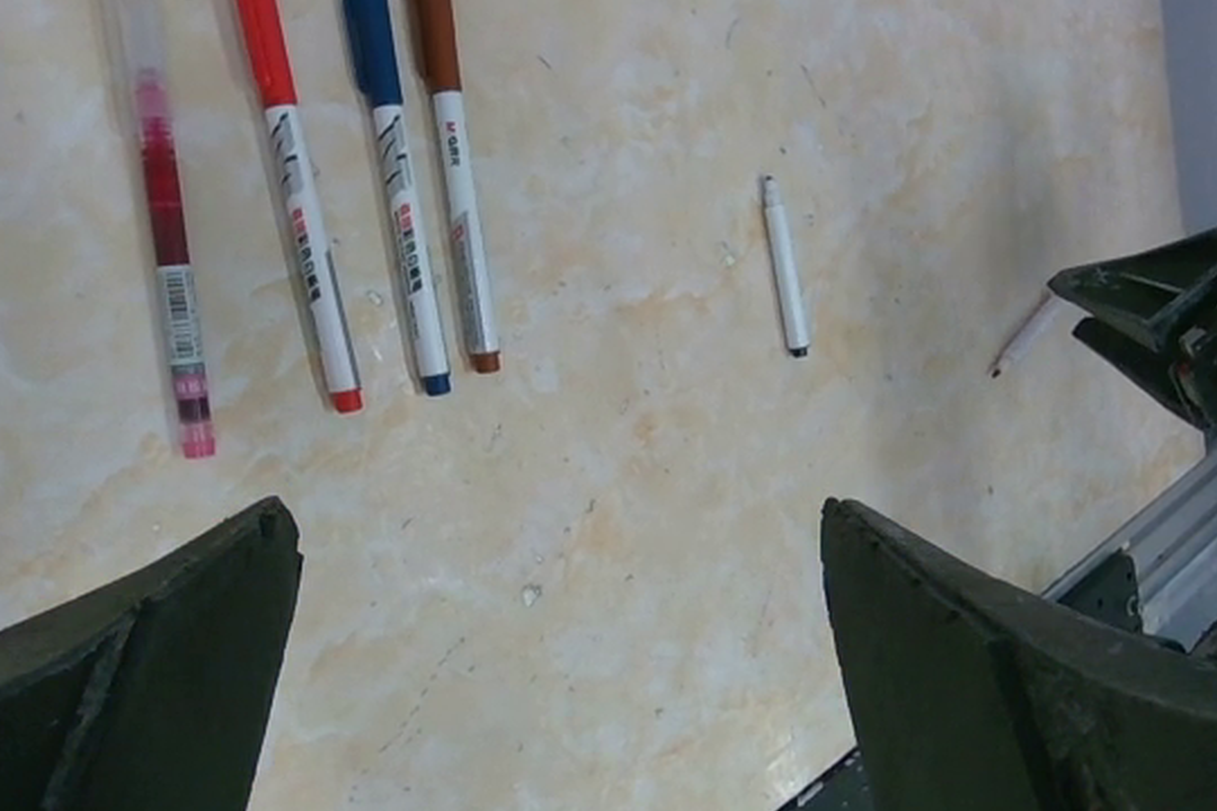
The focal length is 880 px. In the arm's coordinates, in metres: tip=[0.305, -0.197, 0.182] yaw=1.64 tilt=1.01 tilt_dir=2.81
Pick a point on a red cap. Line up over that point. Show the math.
Red cap: at (262, 32)
Where the gripper would land: (302, 478)
Gap right in the image ≈ -0.018 m
Gap up in the image ≈ 0.139 m
Image right, in the arm's axes = (cos(yaw), sin(yaw)) = (cos(1.64), sin(1.64)) = (-0.069, 0.998)
Image up, in the arm's axes = (-sin(yaw), cos(yaw)) = (-0.998, -0.069)
Move = gap right × image right + gap up × image up = -0.018 × (-0.069, 0.998) + 0.139 × (-0.998, -0.069) = (-0.137, -0.028) m
Target = tip + move = (0.305, -0.197) + (-0.137, -0.028) = (0.168, -0.225) m
Length of the move = √((-0.137)² + (-0.028)²) = 0.140 m
Lined up before moving (within 0.02 m)? 0.140 ≥ 0.02, so no
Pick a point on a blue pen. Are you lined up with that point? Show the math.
Blue pen: at (368, 5)
Where the gripper would land: (302, 478)
Gap right in the image ≈ 0.016 m
Gap up in the image ≈ 0.155 m
Image right, in the arm's axes = (cos(yaw), sin(yaw)) = (cos(1.64), sin(1.64)) = (-0.069, 0.998)
Image up, in the arm's axes = (-sin(yaw), cos(yaw)) = (-0.998, -0.069)
Move = gap right × image right + gap up × image up = 0.016 × (-0.069, 0.998) + 0.155 × (-0.998, -0.069) = (-0.156, 0.005) m
Target = tip + move = (0.305, -0.197) + (-0.156, 0.005) = (0.149, -0.192) m
Length of the move = √((-0.156)² + 0.005²) = 0.156 m
Lined up (within 0.02 m)? 0.156 ≥ 0.02, so no
